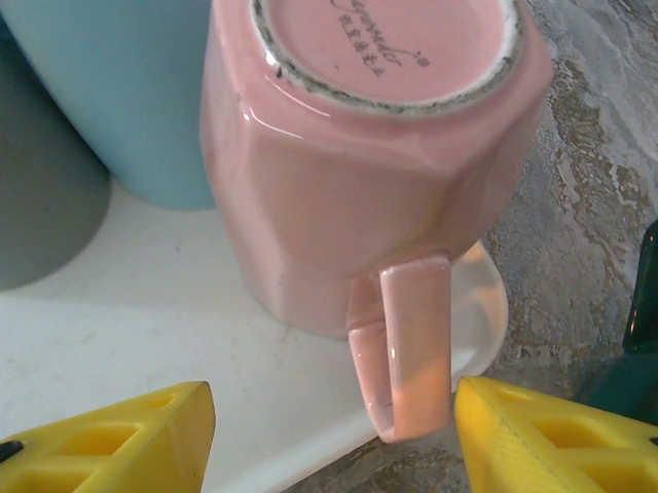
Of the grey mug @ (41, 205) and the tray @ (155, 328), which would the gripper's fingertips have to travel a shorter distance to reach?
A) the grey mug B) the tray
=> B)
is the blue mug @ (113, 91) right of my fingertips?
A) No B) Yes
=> A)
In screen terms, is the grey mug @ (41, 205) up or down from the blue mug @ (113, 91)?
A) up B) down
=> B)
